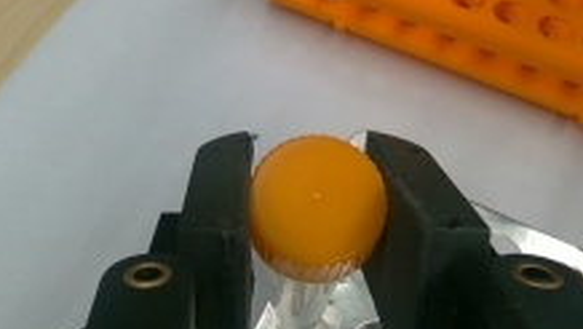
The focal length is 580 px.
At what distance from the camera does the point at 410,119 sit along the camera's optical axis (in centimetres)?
31.5

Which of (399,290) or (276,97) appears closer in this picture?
(399,290)

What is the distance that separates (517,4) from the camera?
29.2cm

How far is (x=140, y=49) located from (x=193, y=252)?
27.3 cm

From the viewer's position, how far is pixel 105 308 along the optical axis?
0.065m

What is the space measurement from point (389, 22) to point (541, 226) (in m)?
0.130

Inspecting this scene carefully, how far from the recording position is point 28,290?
0.858ft

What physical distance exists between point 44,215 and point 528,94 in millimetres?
252

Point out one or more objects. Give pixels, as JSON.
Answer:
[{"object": "tube", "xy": [303, 295]}]

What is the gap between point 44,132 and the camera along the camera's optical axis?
0.299 meters

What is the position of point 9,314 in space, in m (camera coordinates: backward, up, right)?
(-0.256, -0.068, -0.128)

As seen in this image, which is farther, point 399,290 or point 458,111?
point 458,111

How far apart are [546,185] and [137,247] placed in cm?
20.5

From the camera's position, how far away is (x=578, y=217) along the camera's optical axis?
294 mm

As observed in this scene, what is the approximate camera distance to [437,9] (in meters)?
0.287

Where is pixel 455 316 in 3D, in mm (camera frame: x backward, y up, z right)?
(-79, -20, 22)

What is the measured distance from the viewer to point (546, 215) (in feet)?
0.964

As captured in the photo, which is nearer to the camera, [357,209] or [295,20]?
[357,209]
